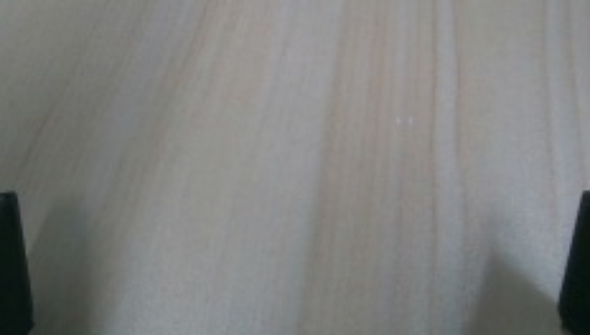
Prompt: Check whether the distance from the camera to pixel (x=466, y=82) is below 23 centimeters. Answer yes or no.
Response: Yes

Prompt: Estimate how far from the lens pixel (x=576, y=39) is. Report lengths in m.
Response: 0.134 meters

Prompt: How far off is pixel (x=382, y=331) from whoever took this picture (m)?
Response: 0.098 meters

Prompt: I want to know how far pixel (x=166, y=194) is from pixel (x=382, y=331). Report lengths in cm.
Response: 4.7 centimeters

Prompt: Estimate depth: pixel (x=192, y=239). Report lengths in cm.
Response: 10.2 centimeters

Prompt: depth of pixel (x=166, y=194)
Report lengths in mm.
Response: 106 millimeters

